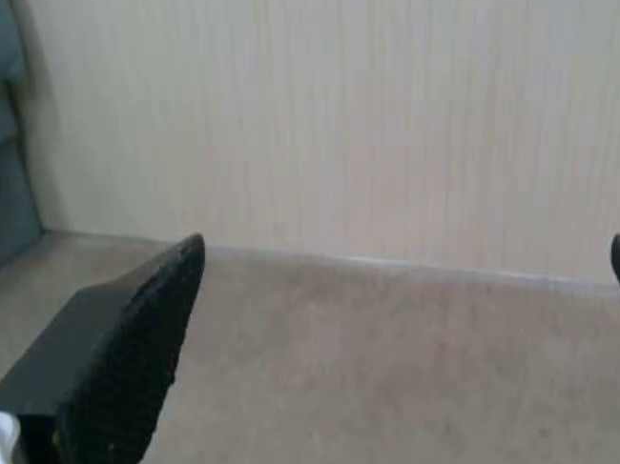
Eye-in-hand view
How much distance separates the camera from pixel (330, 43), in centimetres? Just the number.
72.7
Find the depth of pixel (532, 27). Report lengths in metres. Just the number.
0.612
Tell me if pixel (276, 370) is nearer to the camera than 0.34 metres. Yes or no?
no
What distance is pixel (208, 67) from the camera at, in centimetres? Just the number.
81.9
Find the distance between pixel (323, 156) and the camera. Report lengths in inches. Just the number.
31.7
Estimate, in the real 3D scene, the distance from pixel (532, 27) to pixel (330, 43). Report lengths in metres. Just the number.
0.294
